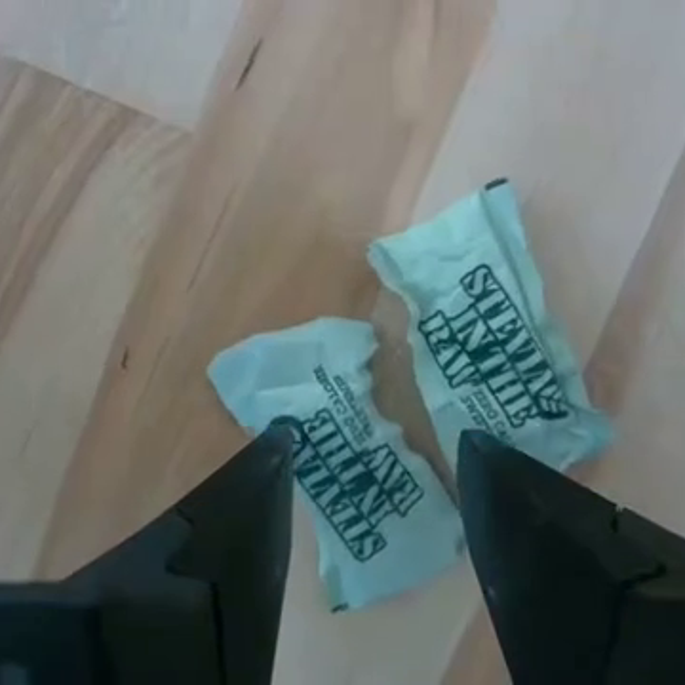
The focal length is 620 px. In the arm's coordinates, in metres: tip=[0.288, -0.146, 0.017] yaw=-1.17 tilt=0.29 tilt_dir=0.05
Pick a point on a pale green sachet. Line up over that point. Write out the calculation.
Pale green sachet: pixel (351, 499)
Going straight down, the gripper lands at: (372, 447)
Error right in the picture ≈ -0.003 m
Error up in the picture ≈ -0.011 m
Picture right, in the arm's axes = (cos(yaw), sin(yaw)) = (cos(-1.17), sin(-1.17)) = (0.390, -0.921)
Picture up, in the arm's axes = (-sin(yaw), cos(yaw)) = (0.921, 0.390)
Move = error right × picture right + error up × picture up = -0.003 × (0.390, -0.921) + (-0.011) × (0.921, 0.390) = (-0.011, -0.002) m
Goal = tip + move = (0.288, -0.146) + (-0.011, -0.002) = (0.277, -0.148) m
Distance to move = √((-0.011)² + (-0.002)²) = 0.011 m
Lined up before moving (within 0.02 m)? 0.011 < 0.02, so yes
